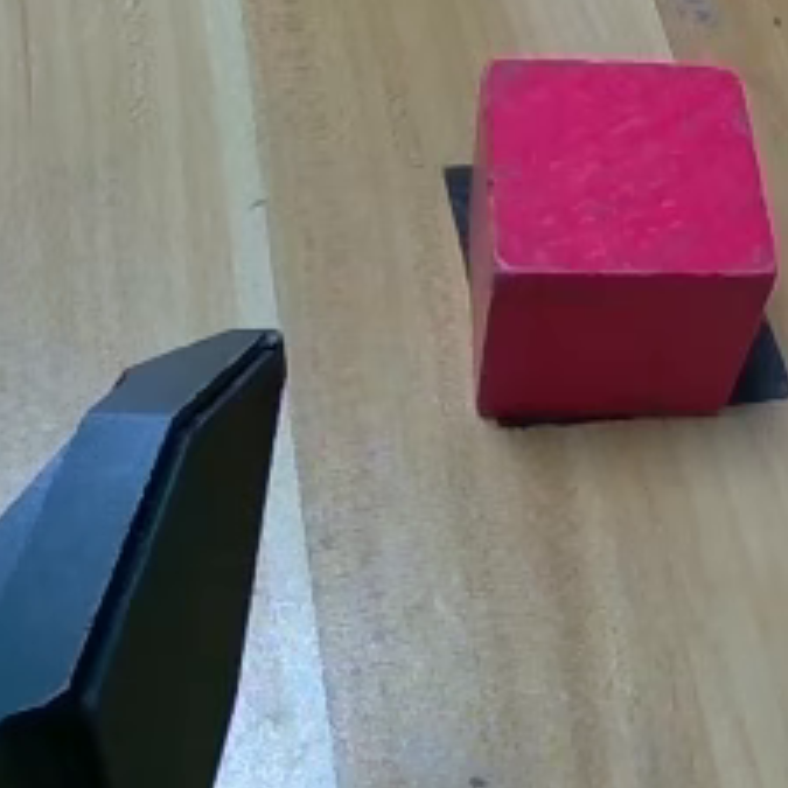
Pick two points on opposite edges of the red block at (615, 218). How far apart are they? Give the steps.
Actual size ~ 5.5 cm
Edges: (605, 62), (629, 418)
Size in pixels = sqrt((629 - 605)**2 + (418 - 62)**2) = 357 px
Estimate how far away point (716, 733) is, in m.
0.20
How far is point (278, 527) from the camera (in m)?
0.20
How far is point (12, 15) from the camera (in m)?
0.26
